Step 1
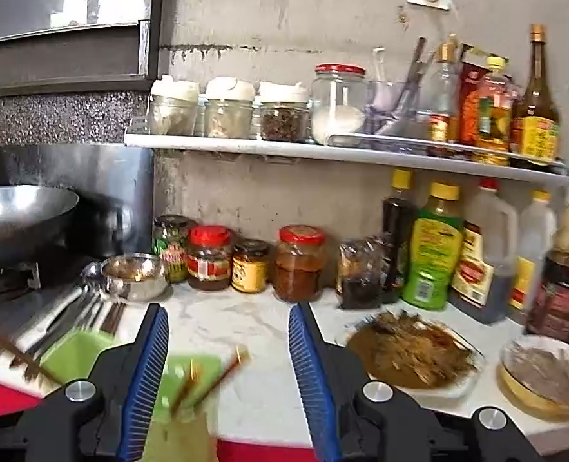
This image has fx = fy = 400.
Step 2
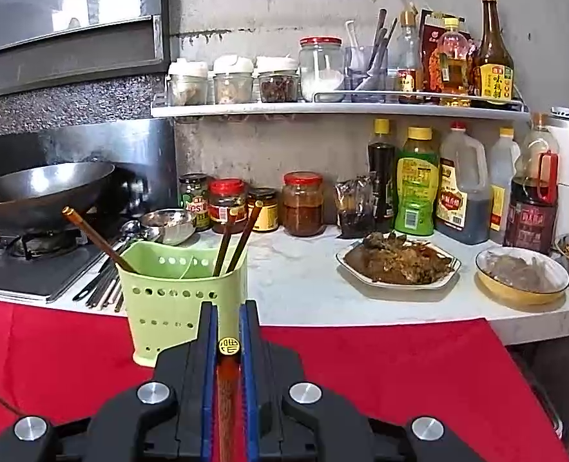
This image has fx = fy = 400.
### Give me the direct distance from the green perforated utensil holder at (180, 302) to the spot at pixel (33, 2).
The direct distance between the green perforated utensil holder at (180, 302) and the spot at pixel (33, 2) works out to 0.864 m.

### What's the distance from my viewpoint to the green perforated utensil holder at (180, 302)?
The distance between the camera and the green perforated utensil holder at (180, 302) comes out to 0.417 m.

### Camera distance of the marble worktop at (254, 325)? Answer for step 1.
The depth of the marble worktop at (254, 325) is 0.649 m.

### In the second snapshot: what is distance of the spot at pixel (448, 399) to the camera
The camera sees the spot at pixel (448, 399) at a depth of 0.396 m.

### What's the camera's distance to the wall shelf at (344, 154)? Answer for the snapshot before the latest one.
From the lens, the wall shelf at (344, 154) is about 0.606 m away.

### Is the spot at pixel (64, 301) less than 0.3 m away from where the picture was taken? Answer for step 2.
No.

